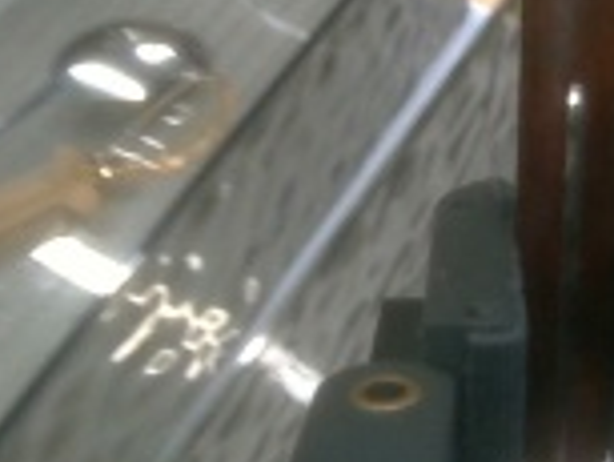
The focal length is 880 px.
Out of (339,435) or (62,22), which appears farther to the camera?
(62,22)

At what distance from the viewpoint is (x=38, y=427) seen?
19.1cm

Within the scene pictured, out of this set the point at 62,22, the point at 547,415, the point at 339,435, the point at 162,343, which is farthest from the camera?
the point at 62,22

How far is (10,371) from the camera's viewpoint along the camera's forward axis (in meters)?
0.271

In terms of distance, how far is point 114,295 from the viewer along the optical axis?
19.4cm

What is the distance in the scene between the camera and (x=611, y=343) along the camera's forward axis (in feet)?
0.278

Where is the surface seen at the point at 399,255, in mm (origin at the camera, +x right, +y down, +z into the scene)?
(25, 6, 228)

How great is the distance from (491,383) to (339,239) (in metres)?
0.123

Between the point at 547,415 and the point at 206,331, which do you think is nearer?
the point at 547,415

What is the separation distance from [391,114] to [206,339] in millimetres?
100

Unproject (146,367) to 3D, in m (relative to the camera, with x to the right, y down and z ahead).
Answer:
(-0.036, 0.032, 0.219)

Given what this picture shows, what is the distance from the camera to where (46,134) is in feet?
1.020

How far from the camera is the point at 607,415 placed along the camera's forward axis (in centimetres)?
8.7

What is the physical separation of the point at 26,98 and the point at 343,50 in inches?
5.17

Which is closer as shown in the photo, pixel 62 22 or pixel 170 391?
pixel 170 391

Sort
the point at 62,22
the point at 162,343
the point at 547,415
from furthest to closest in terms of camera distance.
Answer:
the point at 62,22, the point at 162,343, the point at 547,415

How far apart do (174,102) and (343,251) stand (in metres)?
0.133

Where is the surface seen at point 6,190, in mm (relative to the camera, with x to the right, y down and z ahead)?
(-90, -13, 289)

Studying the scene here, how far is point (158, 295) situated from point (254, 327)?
0.204ft

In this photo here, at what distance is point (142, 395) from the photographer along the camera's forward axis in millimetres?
225

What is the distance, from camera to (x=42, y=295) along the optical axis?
0.281 metres

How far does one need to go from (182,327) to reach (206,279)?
0.013 m

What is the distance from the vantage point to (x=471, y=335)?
0.234 ft
